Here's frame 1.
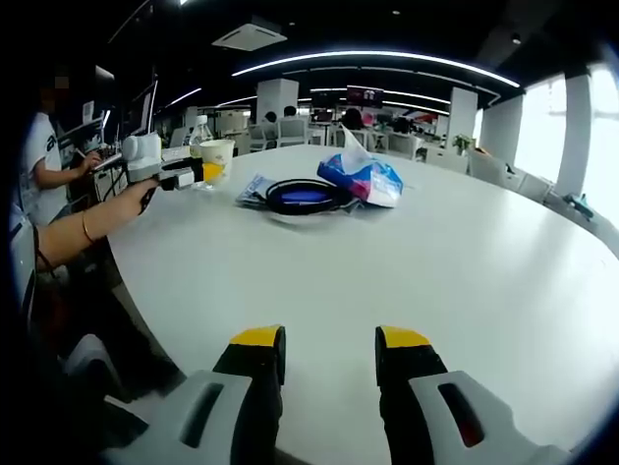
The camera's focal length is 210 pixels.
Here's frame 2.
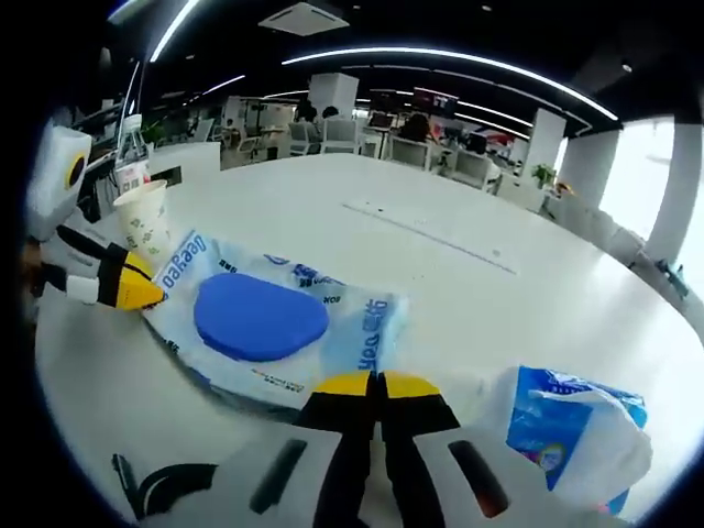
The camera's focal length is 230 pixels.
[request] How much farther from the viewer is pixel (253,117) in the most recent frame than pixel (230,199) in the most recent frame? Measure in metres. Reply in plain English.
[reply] 3.307m more distance.
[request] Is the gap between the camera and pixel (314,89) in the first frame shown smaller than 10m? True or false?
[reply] true
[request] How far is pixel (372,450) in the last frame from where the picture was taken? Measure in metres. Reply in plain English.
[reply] Looks like 0.097m.
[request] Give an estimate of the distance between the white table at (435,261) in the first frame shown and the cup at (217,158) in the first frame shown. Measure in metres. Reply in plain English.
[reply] I'd say 0.401m.
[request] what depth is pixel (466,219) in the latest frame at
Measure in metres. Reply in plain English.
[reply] Depth: 0.441m.
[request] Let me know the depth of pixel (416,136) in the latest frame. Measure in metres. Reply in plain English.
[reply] Looks like 2.449m.
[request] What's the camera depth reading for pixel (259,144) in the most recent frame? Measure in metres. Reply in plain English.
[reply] Roughly 3.296m.
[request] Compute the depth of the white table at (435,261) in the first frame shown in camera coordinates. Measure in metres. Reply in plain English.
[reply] Around 0.227m.
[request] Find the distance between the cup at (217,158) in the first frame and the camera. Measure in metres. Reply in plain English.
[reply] It's about 0.354m away.
